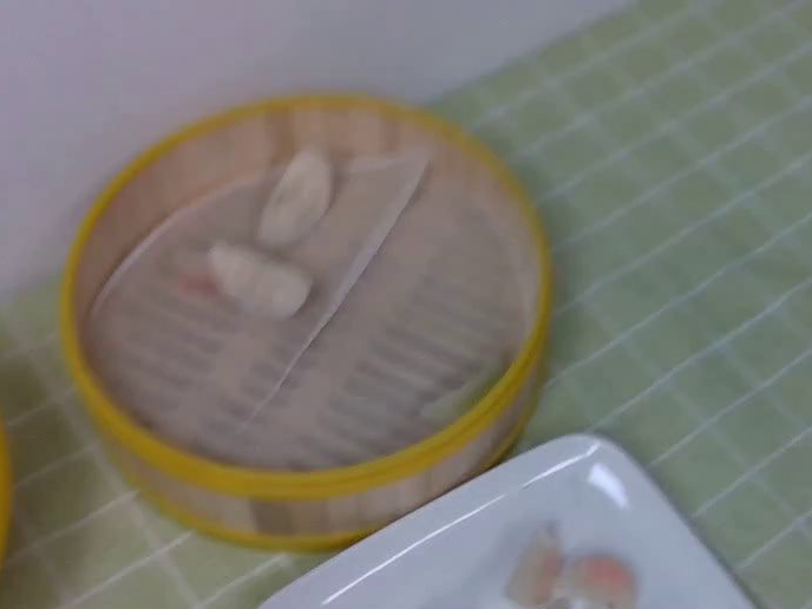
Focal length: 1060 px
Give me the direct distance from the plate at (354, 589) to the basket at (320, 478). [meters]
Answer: ~0.069 metres
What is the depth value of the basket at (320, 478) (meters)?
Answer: Approximately 0.515 metres.
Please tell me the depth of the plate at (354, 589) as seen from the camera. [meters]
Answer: Roughly 0.549 metres.
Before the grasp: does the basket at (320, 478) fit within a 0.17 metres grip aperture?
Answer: No.
